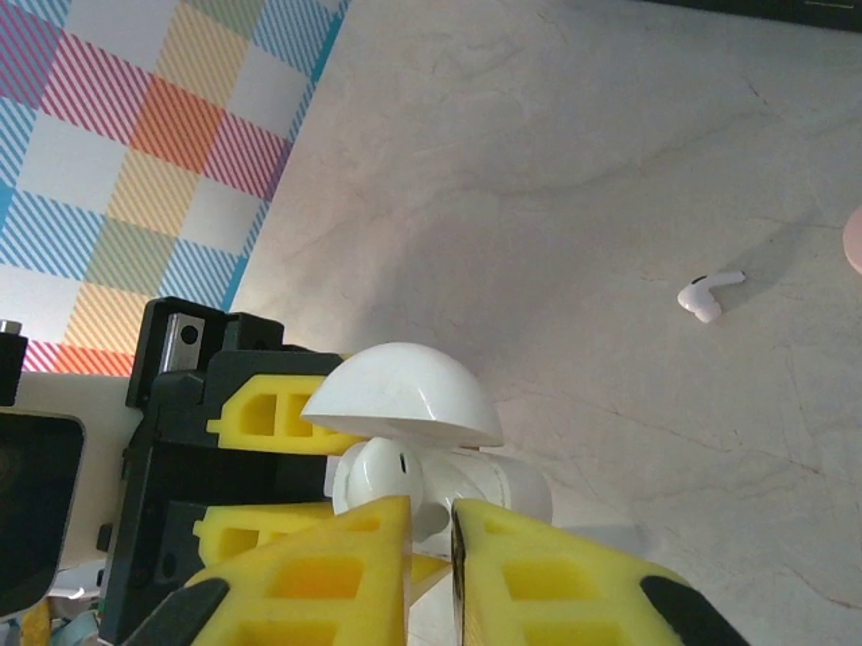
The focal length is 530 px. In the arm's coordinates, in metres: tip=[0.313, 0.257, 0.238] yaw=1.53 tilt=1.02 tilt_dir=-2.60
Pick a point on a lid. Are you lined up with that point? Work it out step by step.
Lid: at (404, 397)
Going straight down, the gripper lands at: (456, 523)
Gap right in the image ≈ 0.001 m
Gap up in the image ≈ 0.021 m
Image right, in the arm's axes = (cos(yaw), sin(yaw)) = (cos(1.53), sin(1.53)) = (0.041, 0.999)
Image up, in the arm's axes = (-sin(yaw), cos(yaw)) = (-0.999, 0.041)
Move = gap right × image right + gap up × image up = 0.001 × (0.041, 0.999) + 0.021 × (-0.999, 0.041) = (-0.021, 0.002) m
Goal = tip + move = (0.313, 0.257) + (-0.021, 0.002) = (0.292, 0.259) m
Distance to move = √((-0.021)² + 0.002²) = 0.021 m
Lined up (within 0.02 m)? 0.021 ≥ 0.02, so no
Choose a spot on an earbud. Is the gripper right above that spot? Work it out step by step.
Earbud: at (384, 473)
Going straight down, the gripper lands at: (456, 523)
Gap right in the image ≈ -0.009 m
Gap up in the image ≈ 0.009 m
Image right, in the arm's axes = (cos(yaw), sin(yaw)) = (cos(1.53), sin(1.53)) = (0.041, 0.999)
Image up, in the arm's axes = (-sin(yaw), cos(yaw)) = (-0.999, 0.041)
Move = gap right × image right + gap up × image up = -0.009 × (0.041, 0.999) + 0.009 × (-0.999, 0.041) = (-0.009, -0.009) m
Goal = tip + move = (0.313, 0.257) + (-0.009, -0.009) = (0.304, 0.248) m
Distance to move = √((-0.009)² + (-0.009)²) = 0.013 m
Lined up (within 0.02 m)? 0.013 < 0.02, so yes
